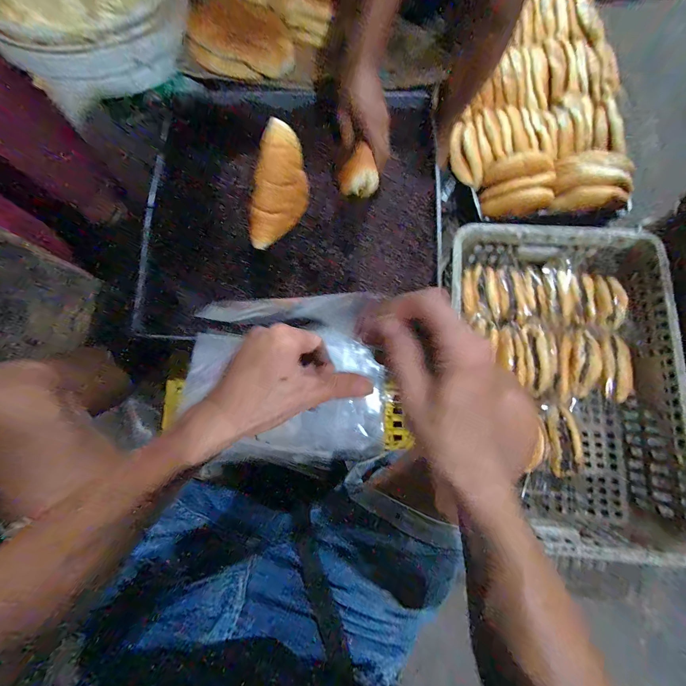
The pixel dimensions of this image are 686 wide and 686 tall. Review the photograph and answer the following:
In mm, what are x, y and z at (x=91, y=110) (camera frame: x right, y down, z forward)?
(-422, -390, 528)

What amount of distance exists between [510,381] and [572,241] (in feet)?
1.084

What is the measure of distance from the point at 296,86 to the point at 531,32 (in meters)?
0.659

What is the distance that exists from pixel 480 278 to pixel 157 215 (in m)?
0.639

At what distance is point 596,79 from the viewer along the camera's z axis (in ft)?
2.440

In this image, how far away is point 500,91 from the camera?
0.751 m

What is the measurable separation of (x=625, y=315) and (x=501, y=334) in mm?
264

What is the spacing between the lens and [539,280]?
0.704 metres

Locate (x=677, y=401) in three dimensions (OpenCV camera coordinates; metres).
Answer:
(0.623, 0.109, 0.586)

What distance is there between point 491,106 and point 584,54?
0.876ft

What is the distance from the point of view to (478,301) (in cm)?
68.6

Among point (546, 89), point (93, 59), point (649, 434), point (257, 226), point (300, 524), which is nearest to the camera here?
point (300, 524)

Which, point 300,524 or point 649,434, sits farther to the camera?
point 649,434

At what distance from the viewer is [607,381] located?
67.3 centimetres

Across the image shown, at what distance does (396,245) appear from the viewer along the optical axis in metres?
0.526

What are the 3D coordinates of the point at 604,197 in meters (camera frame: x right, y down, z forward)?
(0.556, -0.308, 0.668)

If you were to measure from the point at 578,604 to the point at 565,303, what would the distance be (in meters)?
0.552

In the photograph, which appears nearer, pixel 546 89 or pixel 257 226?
pixel 257 226

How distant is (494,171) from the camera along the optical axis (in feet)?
2.366

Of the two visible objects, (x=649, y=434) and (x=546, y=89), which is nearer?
(x=649, y=434)

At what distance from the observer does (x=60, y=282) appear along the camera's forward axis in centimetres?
39.0

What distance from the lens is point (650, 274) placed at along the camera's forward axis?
63.0 centimetres

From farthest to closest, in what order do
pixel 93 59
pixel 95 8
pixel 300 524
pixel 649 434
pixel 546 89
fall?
1. pixel 546 89
2. pixel 649 434
3. pixel 95 8
4. pixel 93 59
5. pixel 300 524
